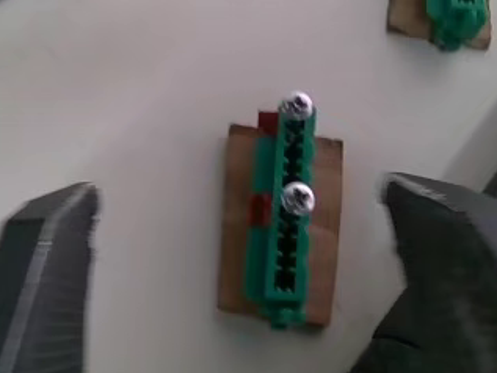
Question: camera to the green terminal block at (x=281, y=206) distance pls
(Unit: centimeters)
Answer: 12.8

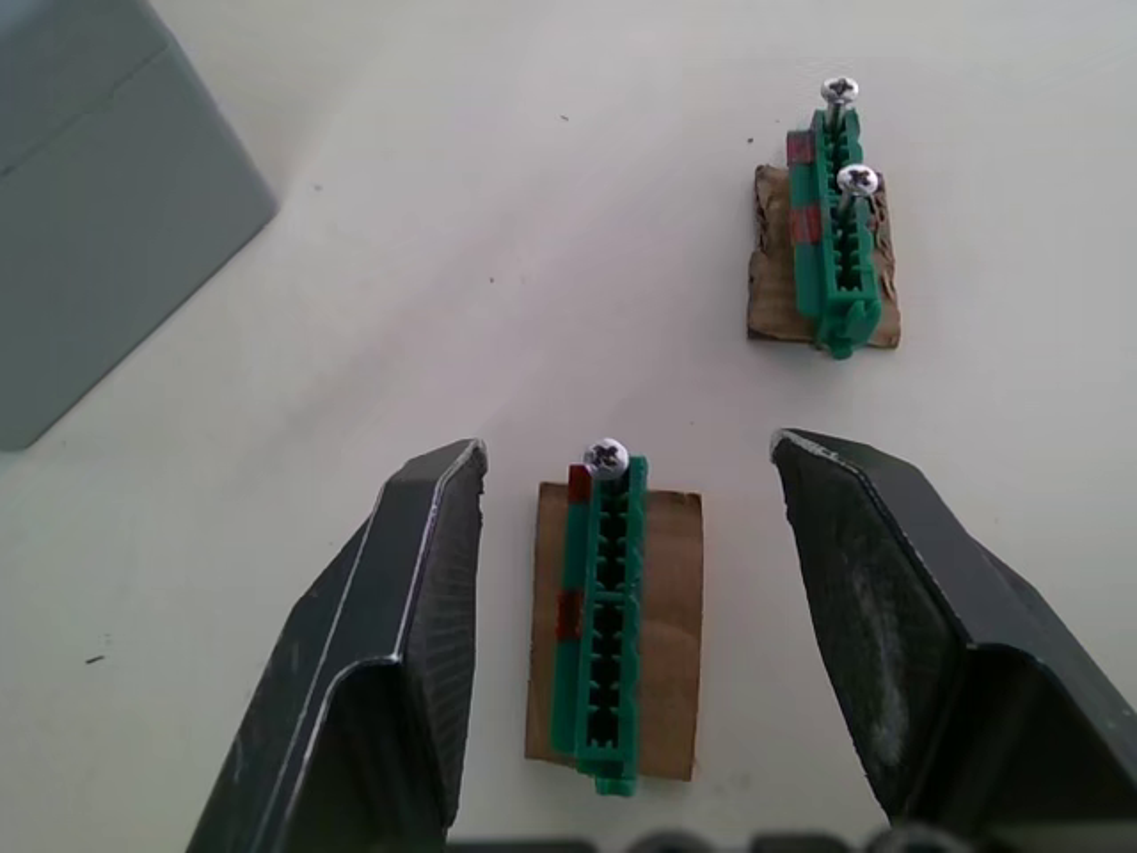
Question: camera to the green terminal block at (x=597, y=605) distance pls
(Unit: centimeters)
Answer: 10.1

